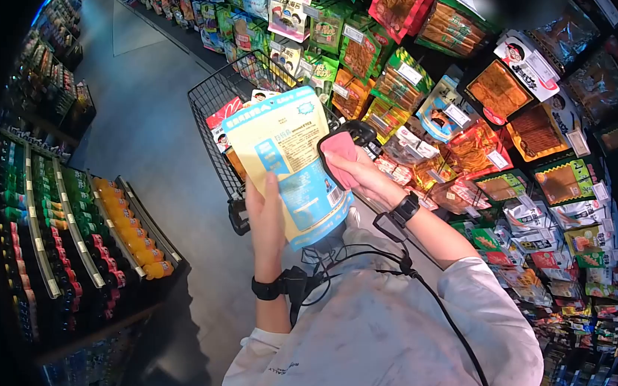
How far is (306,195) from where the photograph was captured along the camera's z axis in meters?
0.381

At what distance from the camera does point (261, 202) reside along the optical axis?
339 millimetres

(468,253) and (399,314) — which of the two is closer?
(399,314)

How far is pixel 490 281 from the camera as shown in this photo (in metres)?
0.252

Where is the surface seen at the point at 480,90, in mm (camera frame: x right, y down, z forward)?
(441, -277, 430)

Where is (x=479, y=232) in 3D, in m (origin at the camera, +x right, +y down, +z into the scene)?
(0.927, 0.224, 0.991)

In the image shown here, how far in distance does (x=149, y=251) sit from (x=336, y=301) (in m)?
1.350

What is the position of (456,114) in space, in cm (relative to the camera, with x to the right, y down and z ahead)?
(40.2, -22.0, 50.9)

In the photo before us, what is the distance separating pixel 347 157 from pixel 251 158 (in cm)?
17.5

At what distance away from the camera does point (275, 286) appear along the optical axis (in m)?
0.358

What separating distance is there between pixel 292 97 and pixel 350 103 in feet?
2.304

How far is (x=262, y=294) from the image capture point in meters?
0.354

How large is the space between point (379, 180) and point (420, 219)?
0.351 ft

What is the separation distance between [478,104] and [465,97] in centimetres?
4.2

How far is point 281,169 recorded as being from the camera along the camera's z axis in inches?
14.14

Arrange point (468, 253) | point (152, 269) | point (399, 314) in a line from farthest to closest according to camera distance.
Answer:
point (152, 269) > point (468, 253) > point (399, 314)

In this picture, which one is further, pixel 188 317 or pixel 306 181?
pixel 188 317

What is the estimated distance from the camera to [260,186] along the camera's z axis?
35.4 centimetres

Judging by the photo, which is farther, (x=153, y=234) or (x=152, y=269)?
(x=153, y=234)

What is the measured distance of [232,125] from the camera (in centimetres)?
32.5

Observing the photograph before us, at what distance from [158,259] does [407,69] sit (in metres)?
1.628

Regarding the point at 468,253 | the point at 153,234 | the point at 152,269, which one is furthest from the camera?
the point at 153,234

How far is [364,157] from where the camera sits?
0.424 metres
